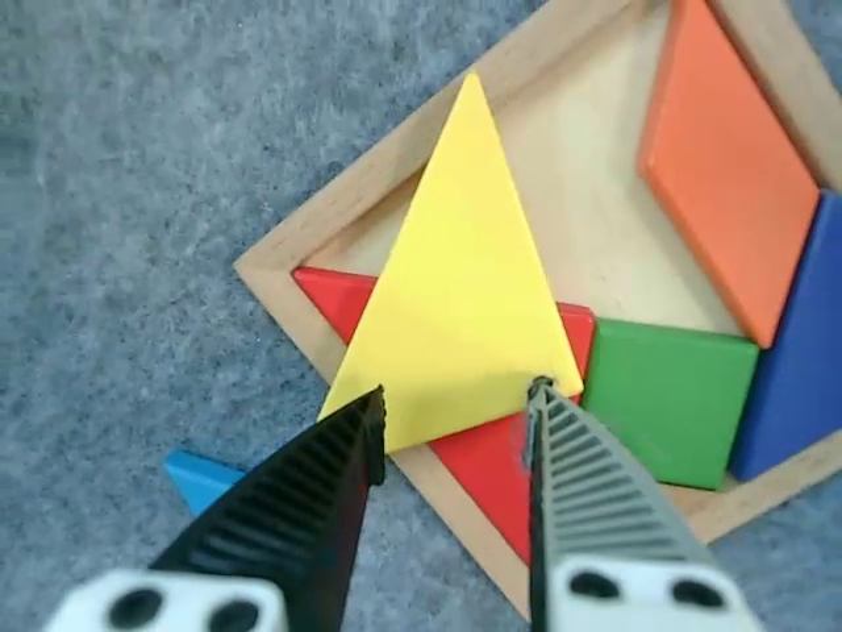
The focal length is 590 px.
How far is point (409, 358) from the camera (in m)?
0.129
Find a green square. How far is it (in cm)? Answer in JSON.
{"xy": [667, 387], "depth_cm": 13.1}
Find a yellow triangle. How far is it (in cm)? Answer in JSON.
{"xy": [461, 325], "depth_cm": 12.5}
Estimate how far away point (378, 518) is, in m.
0.157
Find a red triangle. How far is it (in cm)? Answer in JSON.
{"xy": [480, 457], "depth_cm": 14.0}
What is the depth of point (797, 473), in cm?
13.7
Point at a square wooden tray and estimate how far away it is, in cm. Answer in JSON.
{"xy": [569, 79], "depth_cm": 12.5}
